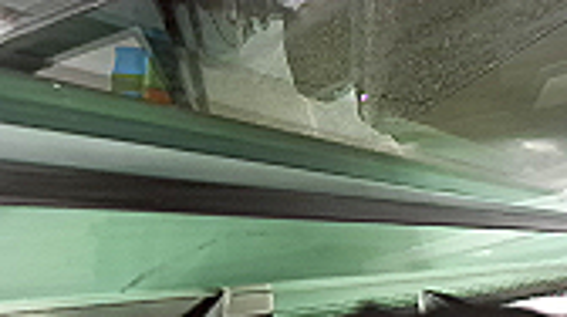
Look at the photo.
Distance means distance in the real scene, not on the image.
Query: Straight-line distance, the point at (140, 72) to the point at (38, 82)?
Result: about 42 millimeters
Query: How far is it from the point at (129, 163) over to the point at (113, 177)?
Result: about 11 millimeters
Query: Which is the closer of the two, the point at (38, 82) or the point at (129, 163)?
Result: the point at (38, 82)
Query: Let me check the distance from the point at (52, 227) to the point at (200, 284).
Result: about 76 millimeters
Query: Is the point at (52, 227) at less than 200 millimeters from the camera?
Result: yes
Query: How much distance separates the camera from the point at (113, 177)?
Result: about 160 millimeters
